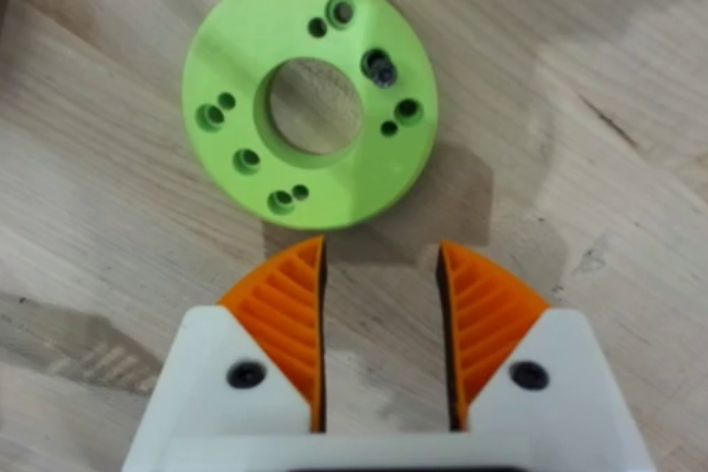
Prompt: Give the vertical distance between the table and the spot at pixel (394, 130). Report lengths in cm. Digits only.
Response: 1.6

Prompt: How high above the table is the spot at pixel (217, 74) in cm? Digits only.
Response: 1.8

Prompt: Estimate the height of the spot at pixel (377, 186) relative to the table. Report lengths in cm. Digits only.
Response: 1.9

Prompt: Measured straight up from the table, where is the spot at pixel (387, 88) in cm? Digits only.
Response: 2.0

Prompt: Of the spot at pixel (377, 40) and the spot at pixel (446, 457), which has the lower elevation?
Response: spot at pixel (377, 40)

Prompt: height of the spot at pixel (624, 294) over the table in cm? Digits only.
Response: 0.0

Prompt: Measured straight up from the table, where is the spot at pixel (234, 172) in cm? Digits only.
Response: 1.9

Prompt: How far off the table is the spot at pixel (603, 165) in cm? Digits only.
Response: 0.0

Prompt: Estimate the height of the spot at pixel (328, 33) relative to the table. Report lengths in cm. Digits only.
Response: 1.9

